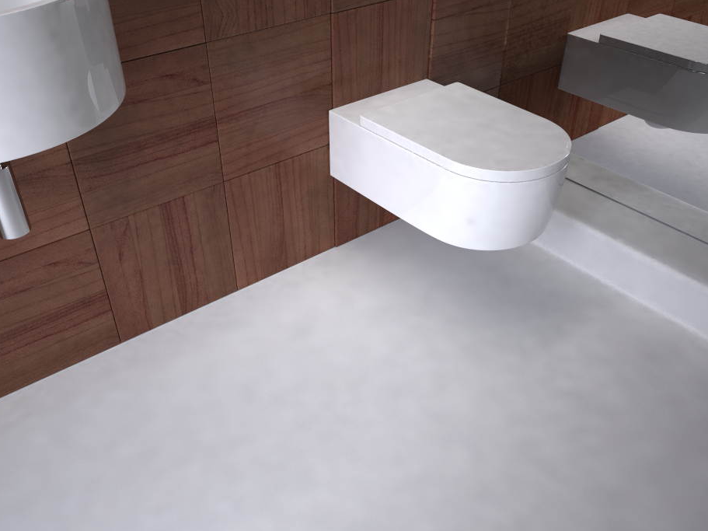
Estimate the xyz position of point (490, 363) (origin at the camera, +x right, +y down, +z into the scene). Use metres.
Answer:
(0.31, 0.22, 1.56)

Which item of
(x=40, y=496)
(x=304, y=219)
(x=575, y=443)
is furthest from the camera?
(x=304, y=219)

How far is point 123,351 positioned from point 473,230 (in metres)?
0.84

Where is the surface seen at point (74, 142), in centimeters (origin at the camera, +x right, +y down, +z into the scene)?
(-53, -23, 131)

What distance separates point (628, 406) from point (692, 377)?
0.19 metres

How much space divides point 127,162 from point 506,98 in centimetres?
115

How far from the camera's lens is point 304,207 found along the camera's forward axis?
1.78m

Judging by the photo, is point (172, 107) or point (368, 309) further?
point (368, 309)

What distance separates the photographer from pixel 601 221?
1.81 m

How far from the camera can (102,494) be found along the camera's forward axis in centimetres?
127

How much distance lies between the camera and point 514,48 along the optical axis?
6.41 feet

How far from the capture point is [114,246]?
1474 millimetres

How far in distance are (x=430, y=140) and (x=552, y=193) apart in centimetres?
28

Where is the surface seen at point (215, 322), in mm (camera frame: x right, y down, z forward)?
(-336, 138, 1669)

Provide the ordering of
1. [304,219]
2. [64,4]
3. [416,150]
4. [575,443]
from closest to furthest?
[64,4] → [575,443] → [416,150] → [304,219]

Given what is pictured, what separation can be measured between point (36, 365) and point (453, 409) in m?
0.90

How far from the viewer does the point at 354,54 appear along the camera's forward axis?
5.41 feet

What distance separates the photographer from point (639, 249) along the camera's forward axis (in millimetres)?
1700

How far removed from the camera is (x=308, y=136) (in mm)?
1680

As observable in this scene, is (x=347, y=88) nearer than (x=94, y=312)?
No

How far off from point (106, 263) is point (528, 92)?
124 centimetres

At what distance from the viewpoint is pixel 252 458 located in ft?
4.40
